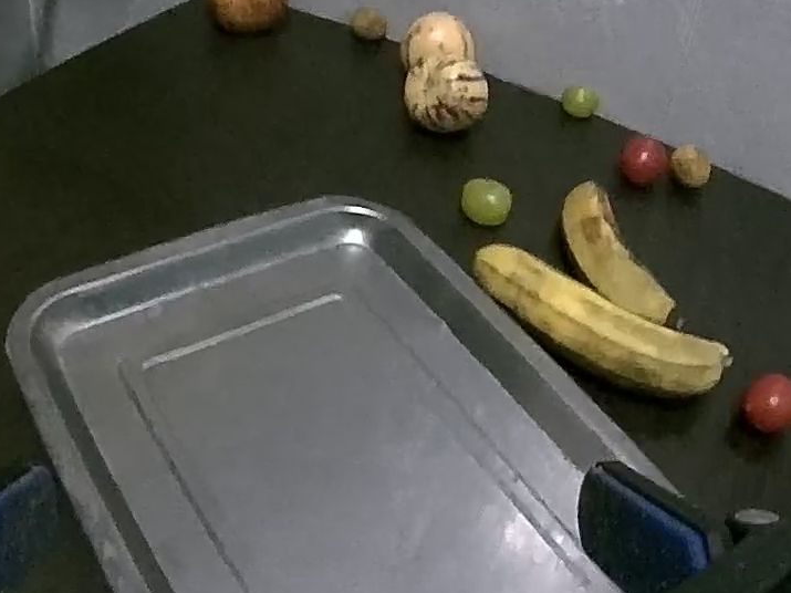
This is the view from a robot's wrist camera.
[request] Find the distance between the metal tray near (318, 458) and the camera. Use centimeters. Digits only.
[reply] 31.8
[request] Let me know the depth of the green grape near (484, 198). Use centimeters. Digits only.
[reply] 42.9
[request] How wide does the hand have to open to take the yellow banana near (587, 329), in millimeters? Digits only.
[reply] 31
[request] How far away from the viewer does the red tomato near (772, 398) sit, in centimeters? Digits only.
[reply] 32.7
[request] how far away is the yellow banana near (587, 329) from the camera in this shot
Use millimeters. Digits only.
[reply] 343
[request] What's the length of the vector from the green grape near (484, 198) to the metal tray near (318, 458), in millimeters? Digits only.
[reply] 181
